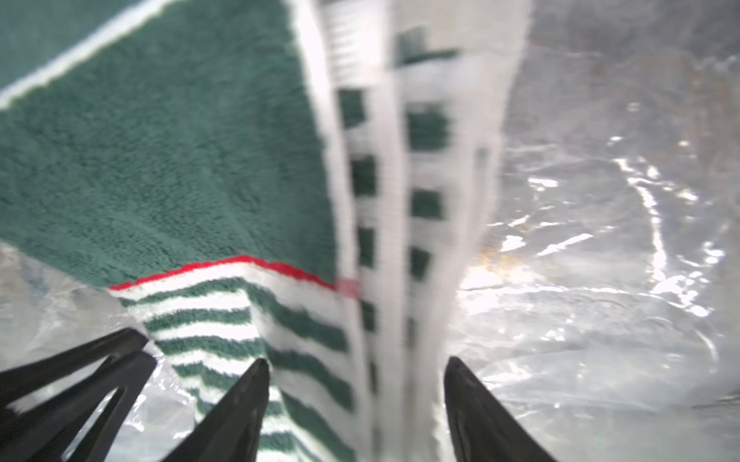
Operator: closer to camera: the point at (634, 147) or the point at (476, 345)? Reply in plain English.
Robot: In this photo, of the point at (634, 147) and the point at (476, 345), the one closer to the camera is the point at (634, 147).
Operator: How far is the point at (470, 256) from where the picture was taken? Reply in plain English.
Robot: The point at (470, 256) has a depth from the camera of 13.6 cm.
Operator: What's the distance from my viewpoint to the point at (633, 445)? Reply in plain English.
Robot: Seen from the camera, the point at (633, 445) lies at a depth of 14.8 cm.
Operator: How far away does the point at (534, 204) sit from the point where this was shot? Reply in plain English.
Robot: From the look of it, the point at (534, 204) is 12.3 cm from the camera.
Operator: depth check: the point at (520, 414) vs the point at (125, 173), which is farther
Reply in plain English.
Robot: Checking the point at (520, 414) against the point at (125, 173), the farther from the camera turns out to be the point at (520, 414).
